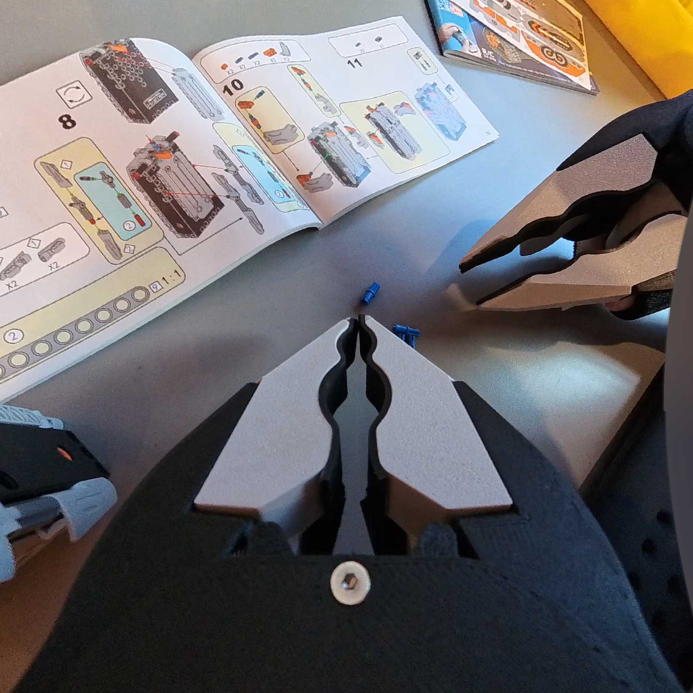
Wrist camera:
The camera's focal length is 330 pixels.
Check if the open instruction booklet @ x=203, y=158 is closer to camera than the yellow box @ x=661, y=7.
yes
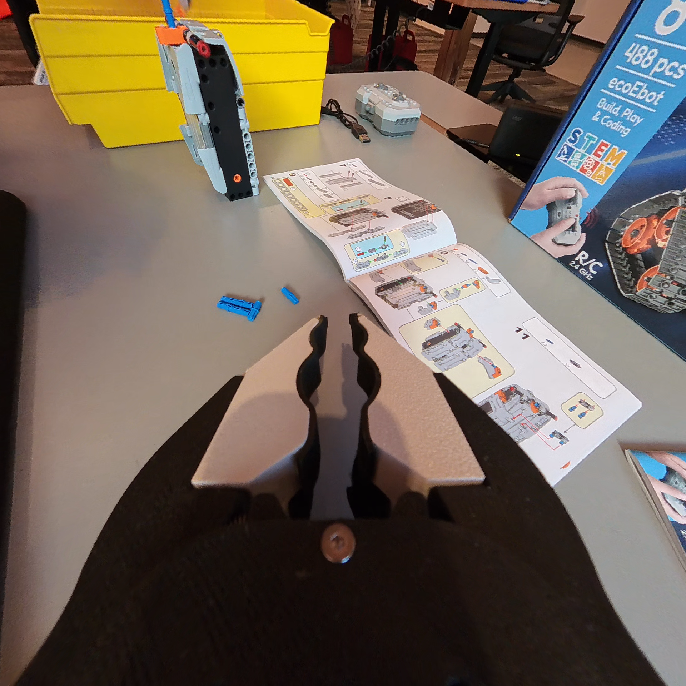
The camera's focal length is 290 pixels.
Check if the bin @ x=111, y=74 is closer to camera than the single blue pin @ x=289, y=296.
no
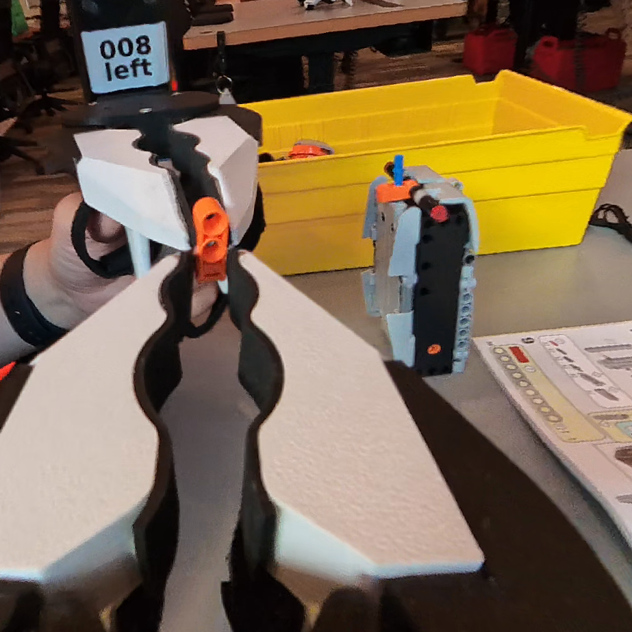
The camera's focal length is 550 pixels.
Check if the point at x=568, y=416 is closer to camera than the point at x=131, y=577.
no
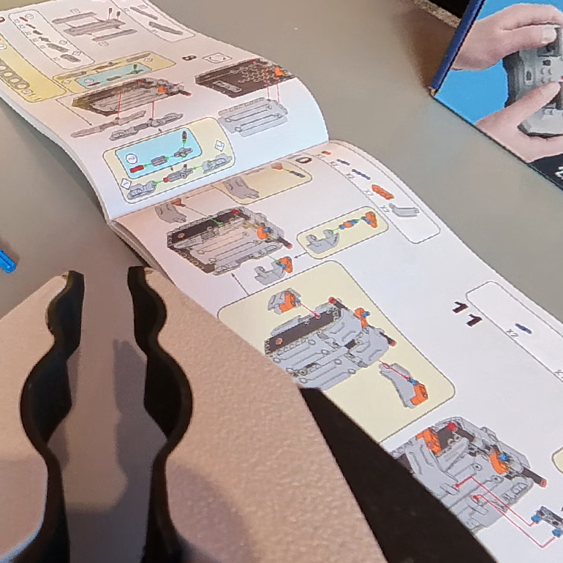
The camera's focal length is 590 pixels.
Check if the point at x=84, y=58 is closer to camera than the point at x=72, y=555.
no
